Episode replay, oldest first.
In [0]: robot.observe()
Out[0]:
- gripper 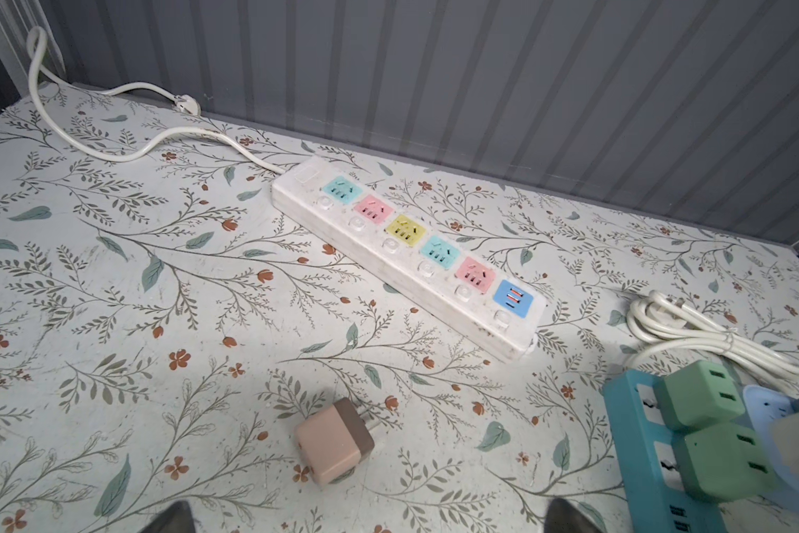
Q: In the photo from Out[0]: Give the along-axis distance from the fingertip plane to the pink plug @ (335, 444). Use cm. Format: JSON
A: {"value_cm": 12.0}
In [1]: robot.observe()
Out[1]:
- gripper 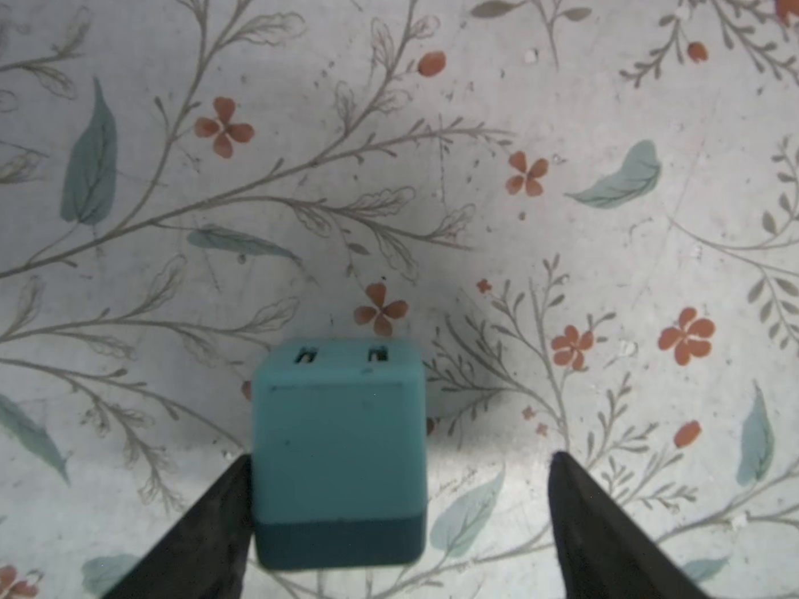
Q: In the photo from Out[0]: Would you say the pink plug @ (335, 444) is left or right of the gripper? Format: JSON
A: {"value": "left"}
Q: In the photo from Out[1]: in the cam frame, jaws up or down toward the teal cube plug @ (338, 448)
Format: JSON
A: {"value": "up"}
